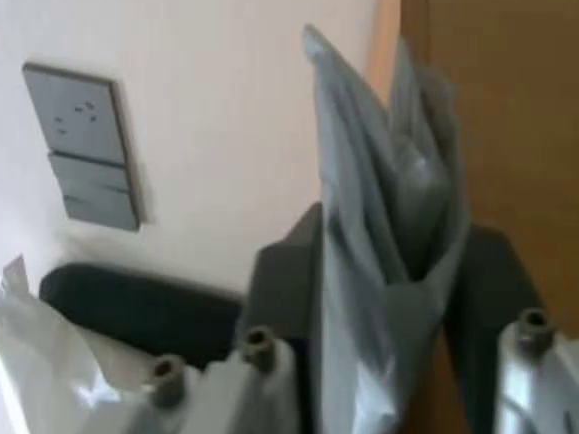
Input: camera to the spot at pixel 572,74 distance pls
(in mm) Tell me briefly.
Output: About 194 mm from the camera.
Input: Give an estimate of the distance between the spot at pixel 536,144 and the spot at pixel 572,74. (in mm) Tell me briefly.
Output: approx 44 mm
Input: Would the spot at pixel 87,99 be farther from the viewpoint than the spot at pixel 25,199?
Output: no
Input: Give me the depth of the spot at pixel 288,193. (in mm) Tell me briefly.
Output: Depth: 545 mm.
Input: Looking at this photo, what's the depth of the spot at pixel 167,36? (in mm) Tell me briefly.
Output: Looks like 446 mm.
Input: Give me the range from the camera to the spot at pixel 536,144. (in mm) Answer in a sentence.
Output: Its depth is about 172 mm.
